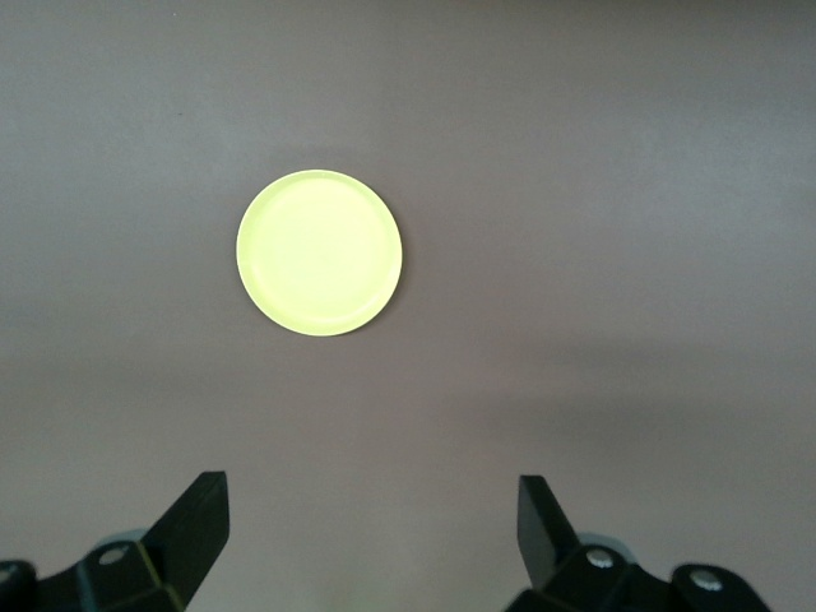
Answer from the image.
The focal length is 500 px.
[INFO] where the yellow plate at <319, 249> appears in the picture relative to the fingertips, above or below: above
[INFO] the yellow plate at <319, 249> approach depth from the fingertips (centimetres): 41.1
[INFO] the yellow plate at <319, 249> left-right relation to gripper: left
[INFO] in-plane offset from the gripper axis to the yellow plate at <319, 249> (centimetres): 9.0 left; 8.0 up
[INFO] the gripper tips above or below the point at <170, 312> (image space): below
